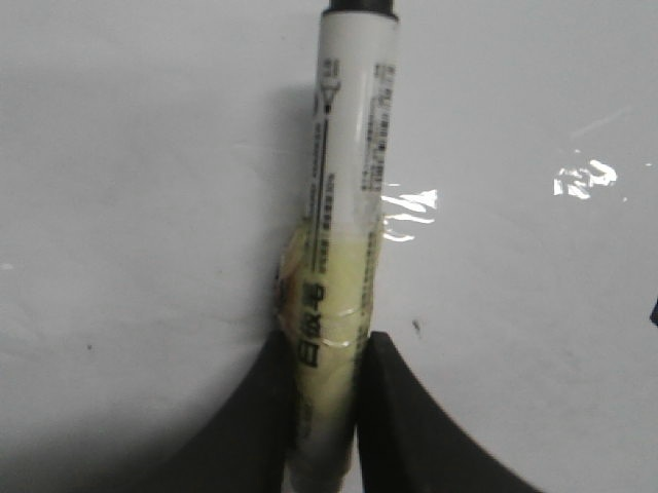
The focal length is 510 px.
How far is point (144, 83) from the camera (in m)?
0.125
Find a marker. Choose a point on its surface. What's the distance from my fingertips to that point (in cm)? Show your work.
Where the fingertips would meet: at (327, 370), depth ≈ 11.6 cm
Marker: at (330, 259), depth ≈ 10.9 cm
Forward = object depth - fingertip depth = 10.9 - 11.6 = -0.7 cm
Right of the fingertips ≈ 0.1 cm
Down from the fingertips ≈ -2.6 cm
Total distance = sqrt(forward^2 + right^2 + down^2) = sqrt((-0.7)^2 + 0.1^2 + (-2.6)^2) = 2.7 cm
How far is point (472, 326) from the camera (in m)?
0.141
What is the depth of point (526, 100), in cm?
13.4
